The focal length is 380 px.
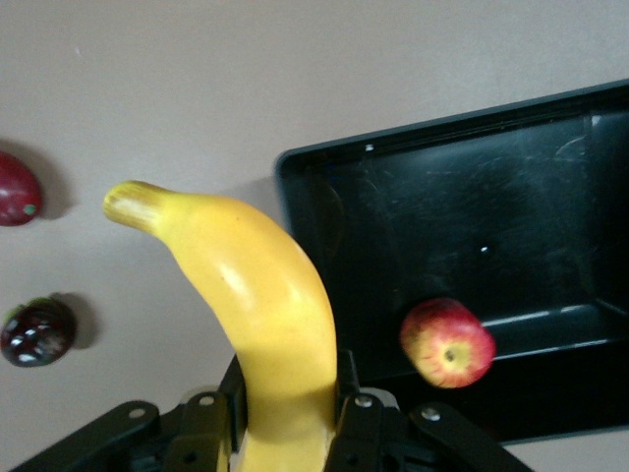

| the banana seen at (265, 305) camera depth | 12.8 centimetres |
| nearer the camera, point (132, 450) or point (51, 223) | point (132, 450) |
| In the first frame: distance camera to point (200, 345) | 38.8 centimetres |
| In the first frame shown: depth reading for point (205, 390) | 12.3 centimetres |
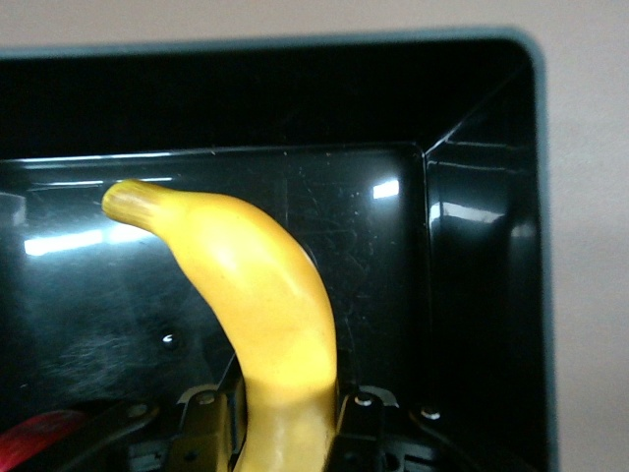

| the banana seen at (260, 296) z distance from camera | 12.7 centimetres |
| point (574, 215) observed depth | 21.7 centimetres |
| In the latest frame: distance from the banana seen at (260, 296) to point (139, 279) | 11.9 centimetres |
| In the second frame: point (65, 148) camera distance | 20.0 centimetres |
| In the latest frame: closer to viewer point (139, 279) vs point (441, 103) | point (441, 103) |
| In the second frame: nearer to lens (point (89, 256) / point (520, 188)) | point (520, 188) |
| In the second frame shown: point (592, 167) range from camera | 21.7 centimetres |
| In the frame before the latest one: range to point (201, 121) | 34.4 centimetres |
